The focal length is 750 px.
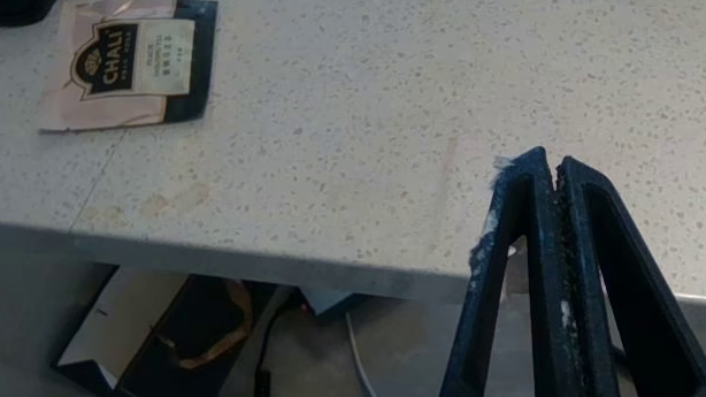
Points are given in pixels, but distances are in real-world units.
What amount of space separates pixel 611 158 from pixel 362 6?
18.2 cm

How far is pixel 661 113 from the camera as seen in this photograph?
386mm

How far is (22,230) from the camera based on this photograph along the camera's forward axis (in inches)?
17.15

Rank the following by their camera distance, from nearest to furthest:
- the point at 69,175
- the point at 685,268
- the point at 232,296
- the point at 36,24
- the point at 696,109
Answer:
the point at 685,268
the point at 696,109
the point at 69,175
the point at 36,24
the point at 232,296

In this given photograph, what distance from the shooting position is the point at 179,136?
437mm

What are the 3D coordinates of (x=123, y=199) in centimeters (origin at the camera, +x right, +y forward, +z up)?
(-11.9, 42.3, -0.1)

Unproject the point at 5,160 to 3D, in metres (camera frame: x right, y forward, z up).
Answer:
(-0.190, 0.453, 0.021)

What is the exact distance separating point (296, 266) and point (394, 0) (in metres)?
0.180

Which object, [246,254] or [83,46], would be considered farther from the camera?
[83,46]

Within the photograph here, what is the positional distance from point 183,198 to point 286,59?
0.339 ft

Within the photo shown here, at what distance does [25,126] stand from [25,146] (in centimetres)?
1.4

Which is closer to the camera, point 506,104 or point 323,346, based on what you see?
point 506,104

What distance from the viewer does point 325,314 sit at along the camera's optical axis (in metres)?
1.213

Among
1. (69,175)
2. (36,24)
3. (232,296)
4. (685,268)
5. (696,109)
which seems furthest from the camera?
(232,296)

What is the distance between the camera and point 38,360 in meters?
0.970

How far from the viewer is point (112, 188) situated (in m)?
0.429

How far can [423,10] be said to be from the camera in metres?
0.452

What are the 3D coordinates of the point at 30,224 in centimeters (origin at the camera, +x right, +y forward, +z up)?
(-16.9, 43.0, -1.4)

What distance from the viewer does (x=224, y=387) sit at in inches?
47.19

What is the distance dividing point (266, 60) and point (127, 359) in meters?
0.615

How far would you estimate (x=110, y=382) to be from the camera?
3.074 ft

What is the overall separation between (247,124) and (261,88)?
2.6 cm
